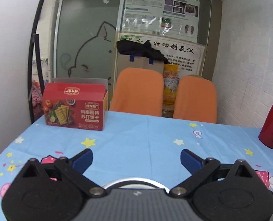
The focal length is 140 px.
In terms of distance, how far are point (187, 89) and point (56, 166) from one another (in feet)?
3.440

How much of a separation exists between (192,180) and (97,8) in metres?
1.695

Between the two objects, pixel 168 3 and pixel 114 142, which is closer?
pixel 114 142

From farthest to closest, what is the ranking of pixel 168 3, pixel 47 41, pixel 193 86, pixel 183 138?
pixel 47 41 > pixel 168 3 > pixel 193 86 > pixel 183 138

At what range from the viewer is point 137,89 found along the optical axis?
0.997 metres

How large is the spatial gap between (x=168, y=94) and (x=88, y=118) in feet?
3.361

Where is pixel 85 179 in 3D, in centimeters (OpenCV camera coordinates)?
(-2.8, 3.8, 6.7)

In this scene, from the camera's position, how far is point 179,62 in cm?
135.6

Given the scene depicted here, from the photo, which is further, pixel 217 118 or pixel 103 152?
pixel 217 118

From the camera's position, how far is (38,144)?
0.347 m

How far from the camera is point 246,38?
740 mm

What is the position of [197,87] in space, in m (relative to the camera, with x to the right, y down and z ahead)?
(0.474, -0.186, 1.011)

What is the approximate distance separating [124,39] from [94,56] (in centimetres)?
41.0

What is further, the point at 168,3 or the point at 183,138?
the point at 168,3

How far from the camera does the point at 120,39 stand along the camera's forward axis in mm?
1307

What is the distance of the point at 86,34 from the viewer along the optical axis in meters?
1.331

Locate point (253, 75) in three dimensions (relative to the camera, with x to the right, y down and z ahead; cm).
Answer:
(82.2, -26.3, 71.2)

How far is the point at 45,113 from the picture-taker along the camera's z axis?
429 mm

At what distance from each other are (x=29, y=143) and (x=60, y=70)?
4.757 ft

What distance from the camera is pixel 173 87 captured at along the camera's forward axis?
4.388ft

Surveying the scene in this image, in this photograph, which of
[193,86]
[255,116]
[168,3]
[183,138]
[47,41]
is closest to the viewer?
[183,138]

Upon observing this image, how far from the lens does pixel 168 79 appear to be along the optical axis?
4.344ft

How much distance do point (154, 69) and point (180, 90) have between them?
359mm
